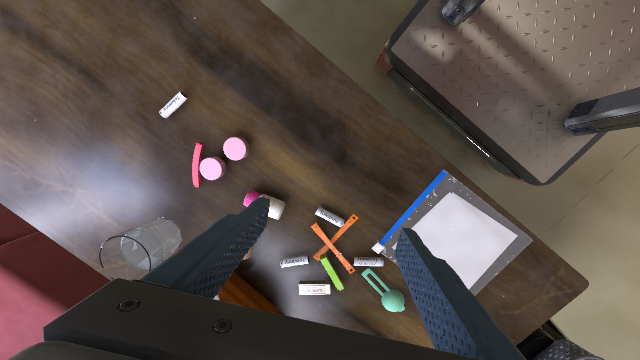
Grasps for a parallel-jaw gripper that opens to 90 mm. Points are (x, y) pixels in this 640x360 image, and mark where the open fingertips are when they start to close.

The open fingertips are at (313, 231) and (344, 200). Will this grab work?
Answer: No

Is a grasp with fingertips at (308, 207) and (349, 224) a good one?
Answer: Yes

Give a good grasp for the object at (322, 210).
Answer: [[323, 225], [334, 206]]

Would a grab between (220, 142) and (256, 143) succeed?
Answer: Yes

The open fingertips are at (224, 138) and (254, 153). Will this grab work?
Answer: Yes

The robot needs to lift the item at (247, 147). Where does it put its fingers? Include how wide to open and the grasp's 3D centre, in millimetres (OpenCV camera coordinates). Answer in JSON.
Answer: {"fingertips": [[233, 130], [243, 165]], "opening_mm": 57, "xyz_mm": [-131, -52, 420]}

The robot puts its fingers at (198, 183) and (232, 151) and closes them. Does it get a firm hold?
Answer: No

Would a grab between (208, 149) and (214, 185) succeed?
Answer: Yes

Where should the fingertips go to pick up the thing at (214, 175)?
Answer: [[208, 151], [222, 183]]

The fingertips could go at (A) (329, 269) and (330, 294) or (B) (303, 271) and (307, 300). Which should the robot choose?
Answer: B

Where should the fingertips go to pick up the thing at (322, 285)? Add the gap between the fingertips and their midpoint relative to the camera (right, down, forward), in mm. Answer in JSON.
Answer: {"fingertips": [[314, 275], [315, 296]], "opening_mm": 42, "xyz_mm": [-8, 188, 465]}

